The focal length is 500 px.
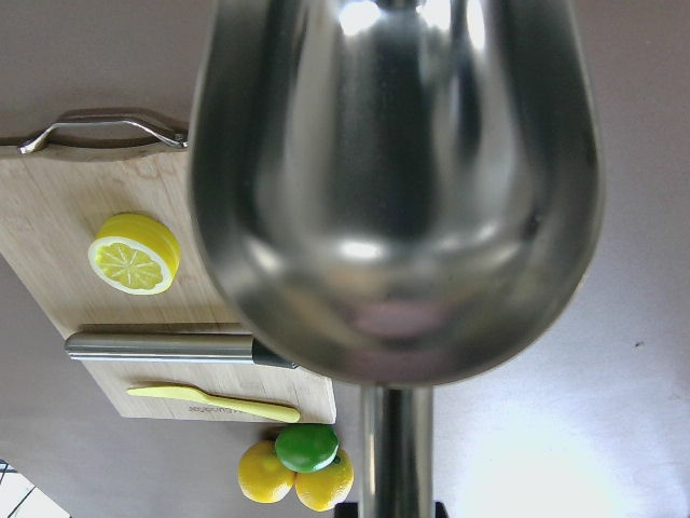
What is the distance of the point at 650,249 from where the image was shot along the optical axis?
352 mm

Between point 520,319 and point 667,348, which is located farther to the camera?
point 667,348

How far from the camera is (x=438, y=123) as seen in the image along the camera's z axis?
121mm

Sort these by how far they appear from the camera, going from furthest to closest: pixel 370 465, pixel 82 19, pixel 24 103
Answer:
1. pixel 24 103
2. pixel 82 19
3. pixel 370 465

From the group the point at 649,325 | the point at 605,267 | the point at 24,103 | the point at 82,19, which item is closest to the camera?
the point at 82,19

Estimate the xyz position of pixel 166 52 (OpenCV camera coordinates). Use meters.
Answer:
(-0.103, -0.117, 0.285)

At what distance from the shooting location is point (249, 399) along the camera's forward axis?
19.76 inches

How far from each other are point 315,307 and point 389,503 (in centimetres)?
4.5

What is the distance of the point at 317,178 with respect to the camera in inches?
4.57

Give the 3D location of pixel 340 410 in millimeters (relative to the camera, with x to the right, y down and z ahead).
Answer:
(-7, 164, 533)

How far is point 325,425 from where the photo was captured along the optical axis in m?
0.531

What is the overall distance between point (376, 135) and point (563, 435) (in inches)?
20.46

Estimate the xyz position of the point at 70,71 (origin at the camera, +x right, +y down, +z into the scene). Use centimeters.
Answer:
(-16.5, -11.1, 29.7)

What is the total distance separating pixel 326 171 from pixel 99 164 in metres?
0.259

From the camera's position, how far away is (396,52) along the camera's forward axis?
12.2 cm

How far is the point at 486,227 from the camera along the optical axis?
0.117 m

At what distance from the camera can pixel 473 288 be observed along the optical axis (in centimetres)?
11.4

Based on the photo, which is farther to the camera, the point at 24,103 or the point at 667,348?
the point at 667,348

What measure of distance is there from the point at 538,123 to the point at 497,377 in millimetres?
386

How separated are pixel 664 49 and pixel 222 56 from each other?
9.74 inches

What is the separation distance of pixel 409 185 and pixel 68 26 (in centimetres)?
26.1

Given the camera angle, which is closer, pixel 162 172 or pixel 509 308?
pixel 509 308

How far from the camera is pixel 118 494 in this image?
75.5cm
